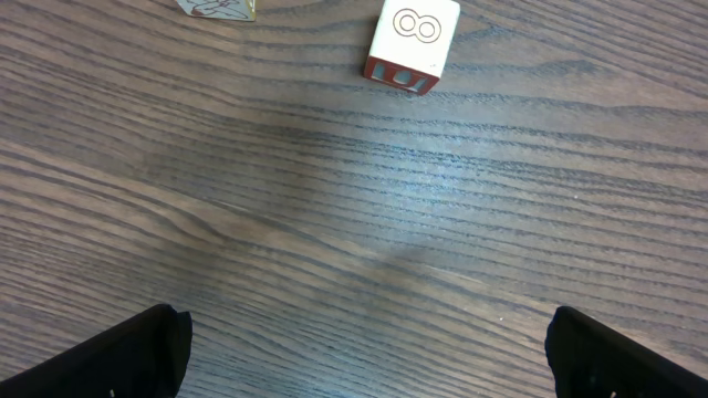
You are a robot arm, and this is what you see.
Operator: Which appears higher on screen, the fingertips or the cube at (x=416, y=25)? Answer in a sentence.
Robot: In the photo, the cube at (x=416, y=25) appears higher than the fingertips.
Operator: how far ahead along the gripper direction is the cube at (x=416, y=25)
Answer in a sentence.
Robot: The approach depth from the fingertips to the cube at (x=416, y=25) is about 3.3in.
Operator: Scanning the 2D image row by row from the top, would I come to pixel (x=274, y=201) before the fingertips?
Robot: Yes.
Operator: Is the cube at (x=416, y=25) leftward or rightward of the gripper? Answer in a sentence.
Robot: Measured against the claw, the cube at (x=416, y=25) lies right.
